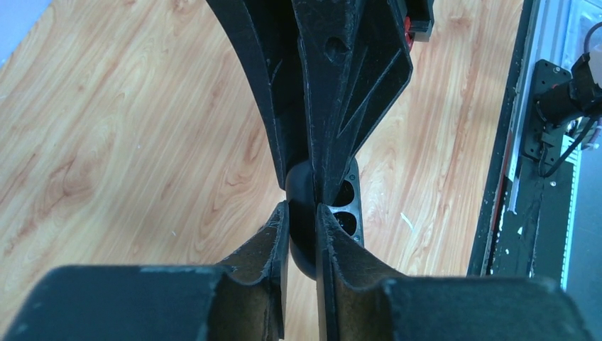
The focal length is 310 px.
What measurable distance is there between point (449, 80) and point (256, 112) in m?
0.335

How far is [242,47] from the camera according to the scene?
120 mm

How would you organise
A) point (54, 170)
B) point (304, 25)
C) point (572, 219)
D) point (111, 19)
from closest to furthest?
point (304, 25), point (54, 170), point (111, 19), point (572, 219)

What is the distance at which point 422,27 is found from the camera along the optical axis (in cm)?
13.6

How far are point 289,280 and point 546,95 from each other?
52.8 centimetres

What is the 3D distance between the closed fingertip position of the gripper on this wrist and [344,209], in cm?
2.1

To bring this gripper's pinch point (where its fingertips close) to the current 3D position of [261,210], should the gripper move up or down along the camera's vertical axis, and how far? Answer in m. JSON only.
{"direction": "down", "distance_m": 0.033}

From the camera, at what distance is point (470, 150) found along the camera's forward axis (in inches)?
19.77

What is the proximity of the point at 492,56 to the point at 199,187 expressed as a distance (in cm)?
55.5

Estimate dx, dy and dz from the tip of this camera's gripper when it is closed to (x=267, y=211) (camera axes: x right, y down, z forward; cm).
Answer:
(-5.2, 3.5, 27.3)

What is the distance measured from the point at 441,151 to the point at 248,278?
48.7cm

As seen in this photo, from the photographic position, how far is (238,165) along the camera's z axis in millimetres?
429

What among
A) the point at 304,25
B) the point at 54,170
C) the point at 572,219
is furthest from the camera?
the point at 572,219

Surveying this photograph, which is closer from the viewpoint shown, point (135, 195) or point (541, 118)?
point (135, 195)

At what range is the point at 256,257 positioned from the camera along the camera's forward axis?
0.272 ft

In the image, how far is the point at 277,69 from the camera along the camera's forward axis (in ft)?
0.406

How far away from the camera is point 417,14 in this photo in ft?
0.447

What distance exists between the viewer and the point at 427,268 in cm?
44.6

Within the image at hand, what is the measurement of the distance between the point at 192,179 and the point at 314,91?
0.340m

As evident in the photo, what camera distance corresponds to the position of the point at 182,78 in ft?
1.448

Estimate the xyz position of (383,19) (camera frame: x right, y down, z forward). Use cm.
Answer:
(2.8, -5.7, 11.3)

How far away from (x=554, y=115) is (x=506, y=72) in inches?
4.28

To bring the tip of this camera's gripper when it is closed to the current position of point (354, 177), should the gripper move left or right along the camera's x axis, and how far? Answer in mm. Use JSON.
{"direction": "right", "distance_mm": 26}

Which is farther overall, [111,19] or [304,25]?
[111,19]

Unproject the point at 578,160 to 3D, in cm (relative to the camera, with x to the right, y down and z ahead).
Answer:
(48.0, -2.3, 53.6)

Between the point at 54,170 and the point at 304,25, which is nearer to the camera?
the point at 304,25

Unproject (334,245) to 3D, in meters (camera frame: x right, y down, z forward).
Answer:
(0.008, 0.022, 0.093)
